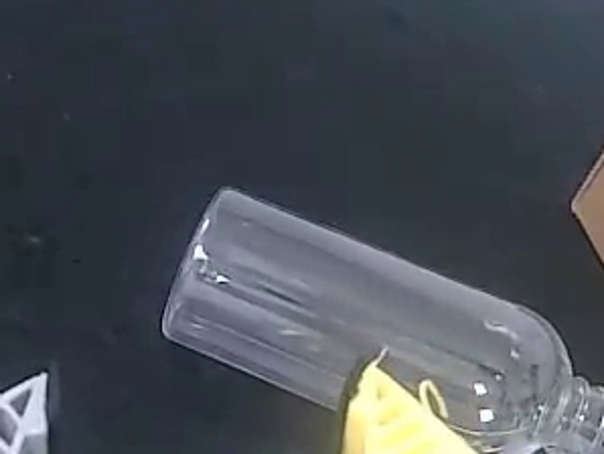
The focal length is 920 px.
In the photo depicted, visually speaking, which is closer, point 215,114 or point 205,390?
point 205,390

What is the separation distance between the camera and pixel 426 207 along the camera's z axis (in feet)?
1.079

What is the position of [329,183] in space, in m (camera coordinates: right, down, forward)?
(0.009, -0.015, 0.324)

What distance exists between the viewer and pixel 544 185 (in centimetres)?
35.7

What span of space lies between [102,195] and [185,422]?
0.287 ft

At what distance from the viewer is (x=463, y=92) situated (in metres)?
0.390

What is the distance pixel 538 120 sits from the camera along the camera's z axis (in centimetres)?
38.9

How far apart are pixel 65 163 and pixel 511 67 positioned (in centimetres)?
20.8

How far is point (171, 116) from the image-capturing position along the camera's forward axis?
0.327 m

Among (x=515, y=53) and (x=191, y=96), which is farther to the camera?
(x=515, y=53)

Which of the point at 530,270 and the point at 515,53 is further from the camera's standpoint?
the point at 515,53

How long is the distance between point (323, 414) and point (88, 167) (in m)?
0.113

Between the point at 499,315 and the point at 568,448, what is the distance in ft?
0.117

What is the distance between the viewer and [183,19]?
37.6 centimetres

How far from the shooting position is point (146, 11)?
373 mm

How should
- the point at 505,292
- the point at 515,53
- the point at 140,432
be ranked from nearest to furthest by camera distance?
the point at 140,432 < the point at 505,292 < the point at 515,53

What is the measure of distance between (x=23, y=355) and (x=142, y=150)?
9.8 centimetres

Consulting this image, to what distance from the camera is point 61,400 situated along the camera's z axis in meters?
0.228

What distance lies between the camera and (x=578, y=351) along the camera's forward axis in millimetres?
297

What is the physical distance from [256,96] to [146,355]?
0.448 ft

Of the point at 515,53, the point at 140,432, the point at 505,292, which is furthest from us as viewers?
the point at 515,53

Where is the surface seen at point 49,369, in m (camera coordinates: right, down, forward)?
(-0.065, 0.037, 0.233)

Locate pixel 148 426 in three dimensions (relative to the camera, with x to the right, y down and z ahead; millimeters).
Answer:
(-38, 51, 229)
